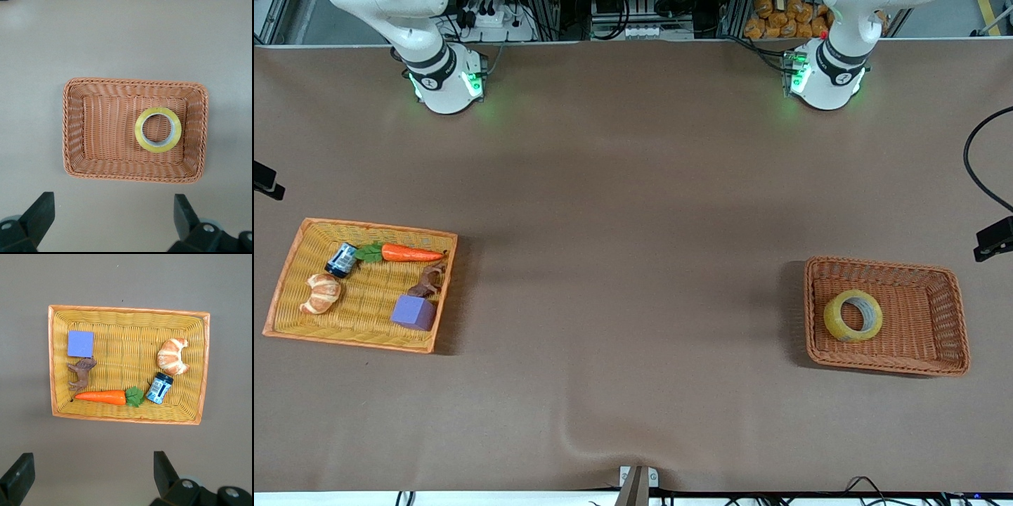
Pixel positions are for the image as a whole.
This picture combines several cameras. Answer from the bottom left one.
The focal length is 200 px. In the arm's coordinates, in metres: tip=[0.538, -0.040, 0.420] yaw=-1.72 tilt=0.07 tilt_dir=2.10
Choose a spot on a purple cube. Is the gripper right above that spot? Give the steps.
Purple cube: at (80, 344)
Spot straight below the gripper: (111, 378)
Error right in the image ≈ -0.071 m
Error up in the image ≈ 0.096 m
Image right, in the arm's axes = (cos(yaw), sin(yaw)) = (cos(-1.72), sin(-1.72)) = (-0.149, -0.989)
Image up, in the arm's axes = (-sin(yaw), cos(yaw)) = (0.989, -0.149)
Move = error right × image right + error up × image up = -0.071 × (-0.149, -0.989) + 0.096 × (0.989, -0.149) = (0.106, 0.056) m
Goal = tip + move = (0.538, -0.040) + (0.106, 0.056) = (0.644, 0.016) m
Length of the move = √(0.106² + 0.056²) = 0.120 m
Lined up (within 0.02 m)? 0.120 ≥ 0.02, so no
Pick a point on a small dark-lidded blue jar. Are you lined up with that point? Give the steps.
Small dark-lidded blue jar: at (159, 389)
Spot straight below the gripper: (111, 378)
Error right in the image ≈ 0.128 m
Error up in the image ≈ -0.021 m
Image right, in the arm's axes = (cos(yaw), sin(yaw)) = (cos(-1.72), sin(-1.72)) = (-0.149, -0.989)
Image up, in the arm's axes = (-sin(yaw), cos(yaw)) = (0.989, -0.149)
Move = error right × image right + error up × image up = 0.128 × (-0.149, -0.989) + (-0.021) × (0.989, -0.149) = (-0.040, -0.123) m
Goal = tip + move = (0.538, -0.040) + (-0.040, -0.123) = (0.498, -0.163) m
Length of the move = √((-0.040)² + (-0.123)²) = 0.129 m
Lined up (within 0.02 m)? 0.129 ≥ 0.02, so no
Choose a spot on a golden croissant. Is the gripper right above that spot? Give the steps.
Golden croissant: at (172, 356)
Spot straight below the gripper: (111, 378)
Error right in the image ≈ 0.158 m
Error up in the image ≈ 0.062 m
Image right, in the arm's axes = (cos(yaw), sin(yaw)) = (cos(-1.72), sin(-1.72)) = (-0.149, -0.989)
Image up, in the arm's axes = (-sin(yaw), cos(yaw)) = (0.989, -0.149)
Move = error right × image right + error up × image up = 0.158 × (-0.149, -0.989) + 0.062 × (0.989, -0.149) = (0.038, -0.166) m
Goal = tip + move = (0.538, -0.040) + (0.038, -0.166) = (0.576, -0.206) m
Length of the move = √(0.038² + (-0.166)²) = 0.170 m
Lined up (within 0.02 m)? 0.170 ≥ 0.02, so no
